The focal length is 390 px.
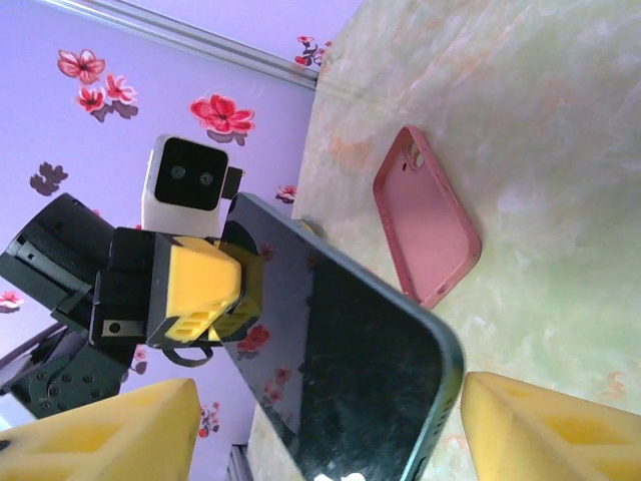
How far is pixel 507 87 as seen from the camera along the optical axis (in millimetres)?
241

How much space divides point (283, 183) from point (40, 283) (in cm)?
54.0

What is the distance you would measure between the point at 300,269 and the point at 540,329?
12.8 centimetres

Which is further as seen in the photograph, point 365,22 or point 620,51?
point 365,22

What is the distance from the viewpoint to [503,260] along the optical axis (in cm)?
21.9

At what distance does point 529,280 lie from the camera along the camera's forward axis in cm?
20.0

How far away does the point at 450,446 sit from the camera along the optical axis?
22.8 cm

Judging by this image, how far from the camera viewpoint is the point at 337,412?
112 millimetres

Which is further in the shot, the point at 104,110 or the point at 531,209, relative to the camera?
the point at 104,110

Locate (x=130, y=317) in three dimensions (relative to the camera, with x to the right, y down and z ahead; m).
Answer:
(-0.112, 0.044, 0.225)

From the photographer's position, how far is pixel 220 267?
181mm

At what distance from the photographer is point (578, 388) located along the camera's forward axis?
166 millimetres

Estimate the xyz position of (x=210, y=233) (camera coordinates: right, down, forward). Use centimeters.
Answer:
(-7.4, -0.5, 25.8)

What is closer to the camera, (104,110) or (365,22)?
(365,22)

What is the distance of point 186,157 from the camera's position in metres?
0.238

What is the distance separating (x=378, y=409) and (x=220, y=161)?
195 mm

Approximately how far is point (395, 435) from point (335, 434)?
0.025 metres

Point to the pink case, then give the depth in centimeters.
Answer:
[426, 214], 29.5 centimeters
